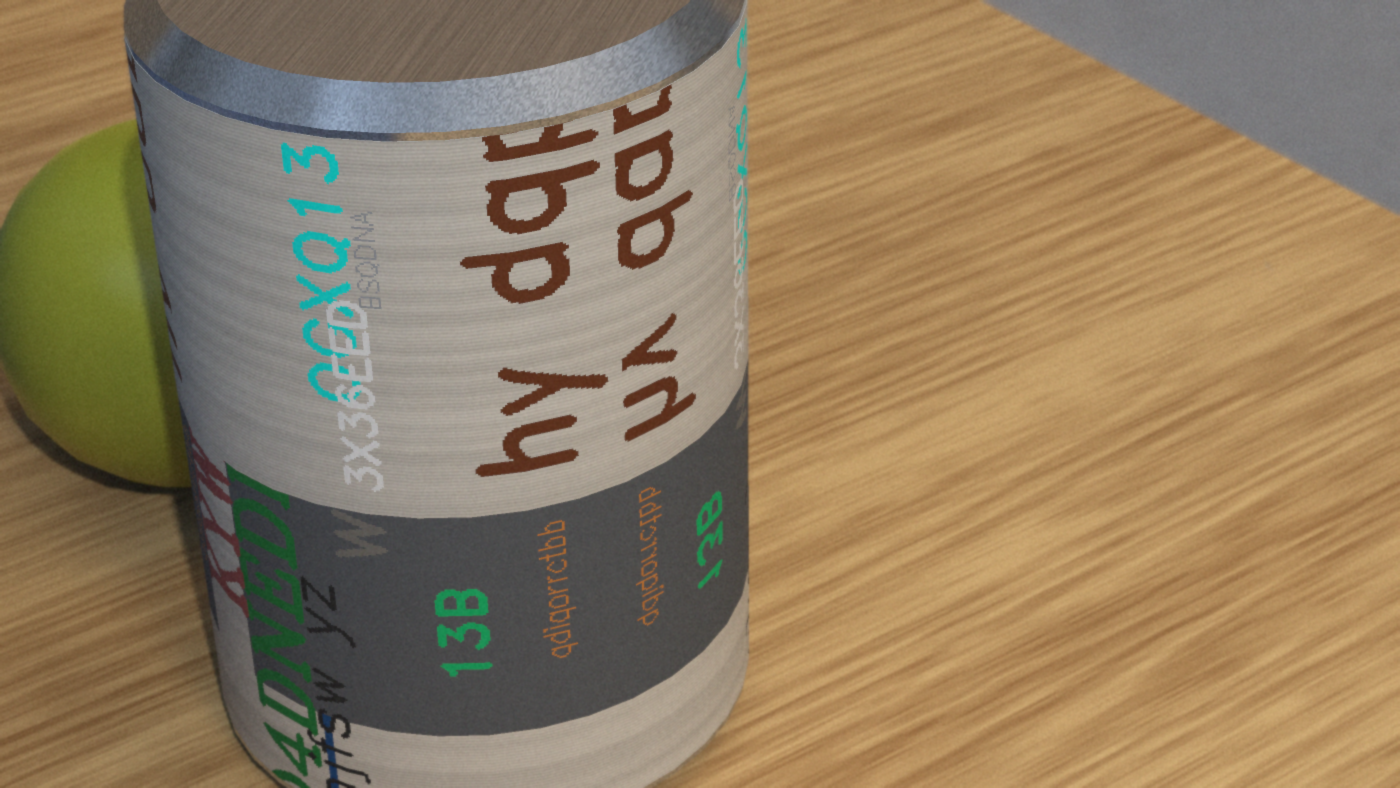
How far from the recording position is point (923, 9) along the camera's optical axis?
0.546m

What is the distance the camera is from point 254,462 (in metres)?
0.306

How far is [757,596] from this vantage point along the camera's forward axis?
0.376 meters

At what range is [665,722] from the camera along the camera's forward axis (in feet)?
1.088

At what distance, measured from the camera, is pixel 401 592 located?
1.008 ft

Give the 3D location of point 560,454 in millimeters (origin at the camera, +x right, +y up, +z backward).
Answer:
(-16, -7, -299)

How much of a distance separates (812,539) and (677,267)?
0.328 feet

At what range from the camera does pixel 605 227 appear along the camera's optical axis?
0.938ft

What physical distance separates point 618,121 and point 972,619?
121mm

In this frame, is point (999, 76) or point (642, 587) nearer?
point (642, 587)

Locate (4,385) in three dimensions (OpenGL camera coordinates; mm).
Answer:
(-117, 1, -427)

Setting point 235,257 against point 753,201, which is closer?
point 235,257

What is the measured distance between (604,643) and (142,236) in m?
0.101

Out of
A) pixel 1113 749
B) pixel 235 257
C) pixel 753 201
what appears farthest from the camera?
pixel 753 201

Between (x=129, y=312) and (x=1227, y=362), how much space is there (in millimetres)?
182

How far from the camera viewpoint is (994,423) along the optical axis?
0.413 m

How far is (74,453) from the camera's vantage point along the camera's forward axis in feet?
1.270

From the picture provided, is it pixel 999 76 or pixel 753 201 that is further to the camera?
pixel 999 76

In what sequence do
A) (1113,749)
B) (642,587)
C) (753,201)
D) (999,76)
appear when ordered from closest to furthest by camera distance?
(642,587)
(1113,749)
(753,201)
(999,76)

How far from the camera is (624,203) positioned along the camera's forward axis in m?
0.286

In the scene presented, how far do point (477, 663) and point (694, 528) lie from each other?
0.032 metres

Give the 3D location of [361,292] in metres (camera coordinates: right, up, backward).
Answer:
(-0.038, 0.011, -0.284)

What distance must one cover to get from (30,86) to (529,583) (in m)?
0.257
